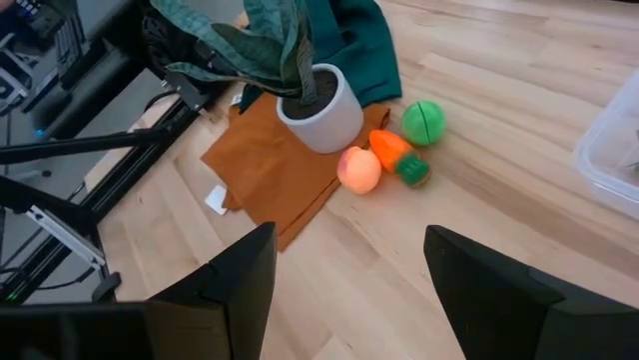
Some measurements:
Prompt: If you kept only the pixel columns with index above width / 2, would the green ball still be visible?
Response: yes

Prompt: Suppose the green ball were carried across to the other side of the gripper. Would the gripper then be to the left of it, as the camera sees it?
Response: no

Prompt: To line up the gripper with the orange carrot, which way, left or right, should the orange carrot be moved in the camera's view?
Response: left

